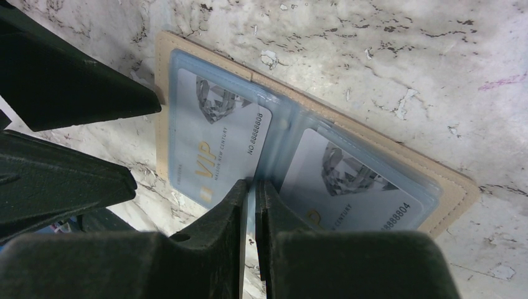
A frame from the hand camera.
If the gripper ignored the item closer to the image's bottom edge, which of the silvery-white VIP credit card @ (218,124) or the white credit card @ (344,199) would it pick?
the silvery-white VIP credit card
If the picture were reflected across its vertical centre line, is the silvery-white VIP credit card @ (218,124) then to the right or left of the white credit card @ (344,199)?
right
Which of the white credit card @ (344,199) or the silvery-white VIP credit card @ (218,124) does not have the other one to its left, from the camera's view?
the silvery-white VIP credit card
